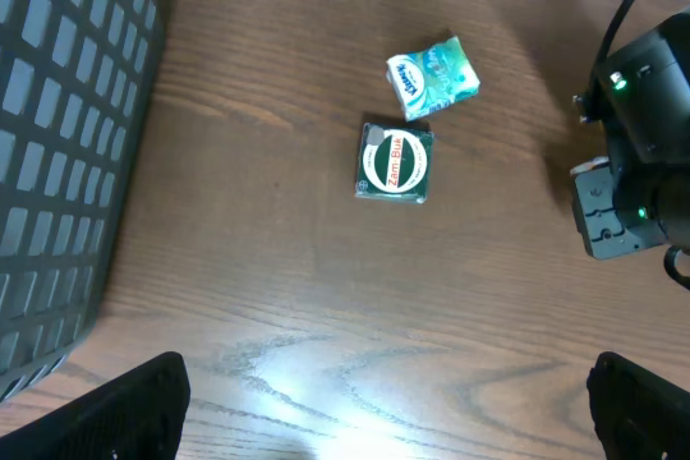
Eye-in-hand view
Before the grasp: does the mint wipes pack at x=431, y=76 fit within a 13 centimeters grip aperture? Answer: yes
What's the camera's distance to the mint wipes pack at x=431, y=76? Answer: 0.357 meters
